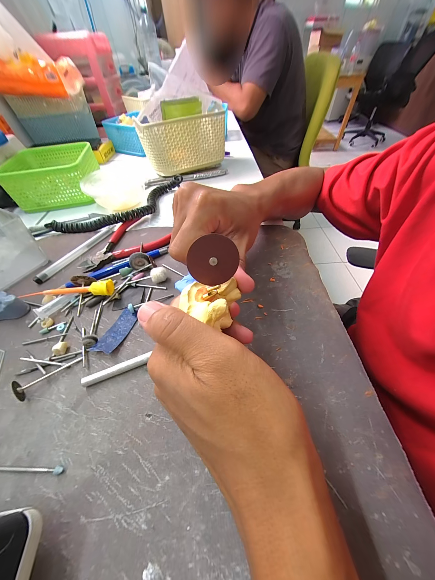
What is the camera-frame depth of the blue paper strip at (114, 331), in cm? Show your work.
Edges: (133, 311), (98, 351)
Physical span across the line of sight ≈ 5.2 cm
Span in pixels = sqrt((133 - 98)^2 + (351 - 311)^2) = 53 px
Focal length ≈ 200 px
Distance = focal length * physical span / span in pixels = 200 * 5.2 / 53 = 19.6 cm
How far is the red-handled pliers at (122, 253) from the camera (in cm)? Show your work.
Edges: (79, 266), (170, 234)
Physical span across the line of sight ≈ 13.0 cm
Span in pixels = sqrt((170 - 79)^2 + (266 - 234)^2) = 96 px
Distance = focal length * physical span / span in pixels = 200 * 13.0 / 96 = 27.1 cm
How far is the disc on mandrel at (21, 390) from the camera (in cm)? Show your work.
Edges: (11, 386), (82, 360)
Physical span across the line of sight ≈ 6.3 cm
Span in pixels = sqrt((82 - 11)^2 + (386 - 360)^2) = 76 px
Distance = focal length * physical span / span in pixels = 200 * 6.3 / 76 = 16.6 cm
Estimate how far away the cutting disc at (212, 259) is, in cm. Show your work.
Edges: (186, 259), (239, 259)
Physical span across the line of sight ≈ 3.3 cm
Span in pixels = 239 - 186 = 53 px
Distance = focal length * physical span / span in pixels = 200 * 3.3 / 53 = 12.5 cm
